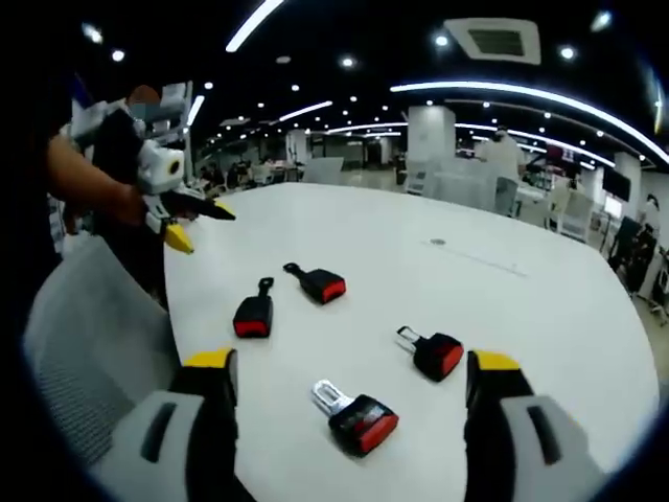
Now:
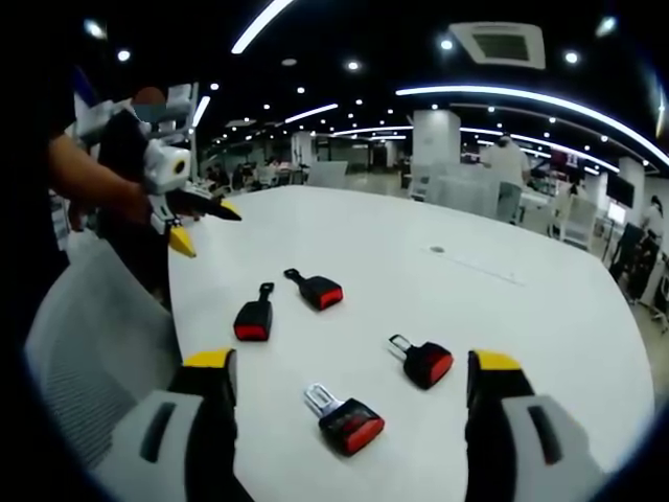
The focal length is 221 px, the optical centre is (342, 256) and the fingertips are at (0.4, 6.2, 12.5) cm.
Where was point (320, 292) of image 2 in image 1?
[322, 285]
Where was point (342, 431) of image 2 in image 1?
[354, 430]
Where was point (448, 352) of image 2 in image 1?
[459, 343]
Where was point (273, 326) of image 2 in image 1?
[274, 322]
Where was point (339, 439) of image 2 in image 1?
[351, 439]
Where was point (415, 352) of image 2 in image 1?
[425, 344]
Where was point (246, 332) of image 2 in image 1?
[246, 328]
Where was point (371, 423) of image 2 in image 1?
[385, 420]
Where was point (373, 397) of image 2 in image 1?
[384, 392]
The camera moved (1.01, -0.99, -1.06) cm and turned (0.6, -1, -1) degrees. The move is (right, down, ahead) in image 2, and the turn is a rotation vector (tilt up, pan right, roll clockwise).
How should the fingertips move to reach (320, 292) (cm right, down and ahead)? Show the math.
In image 1: (322, 285)
Lens distortion: small
With the camera's turn undone = (322, 285) rotated by (-0.6, 1, 1) degrees = (325, 287)
Disparity in x = 325 - 320 = 5 px, too small to triangulate
Depth: about 34.7 cm
Right of the camera = (x - centre x) * depth / focal length = (320 - 342) * 34.7 / 221 = -3.5 cm
Down from the camera = (y - centre y) * depth / focal length = (292 - 256) * 34.7 / 221 = 5.7 cm
Offset = (right, down, depth) - fingertips = (-3.5, 5.7, 34.7) - (0.4, 6.2, 12.5) = (-3.9, -0.5, 22.2) cm
Is that point where the fingertips would close? no
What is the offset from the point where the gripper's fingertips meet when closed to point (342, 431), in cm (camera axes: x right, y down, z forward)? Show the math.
In image 1: (354, 430)
Lens distortion: too large to triangulate
Depth: about 14.7 cm
Right of the camera: about 0.0 cm
Down from the camera: about 15.2 cm
Offset = (right, down, depth) - fingertips = (0.0, 15.2, 14.7) - (0.4, 6.2, 12.5) = (-0.4, 9.0, 2.2) cm
Is that point where the fingertips would close? no
